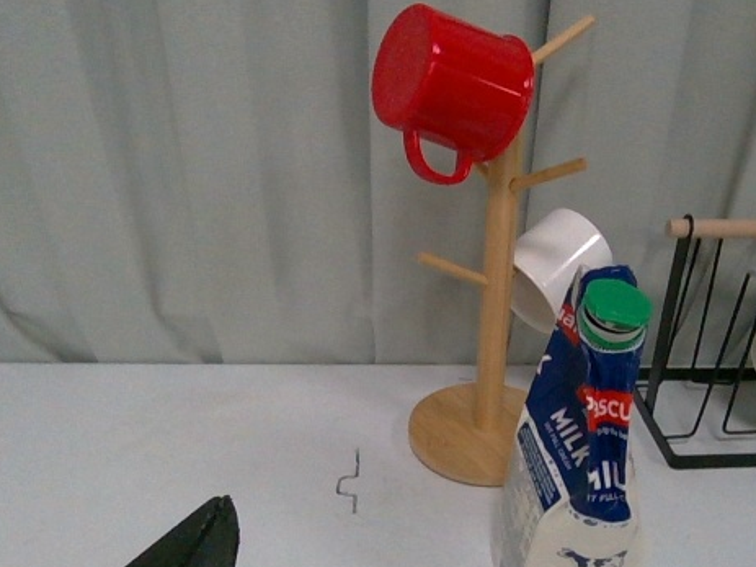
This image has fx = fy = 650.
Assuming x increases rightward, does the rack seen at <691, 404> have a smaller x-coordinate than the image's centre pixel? no
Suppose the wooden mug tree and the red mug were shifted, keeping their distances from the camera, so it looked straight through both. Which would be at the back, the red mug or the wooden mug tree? the wooden mug tree
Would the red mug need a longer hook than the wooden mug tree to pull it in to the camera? no
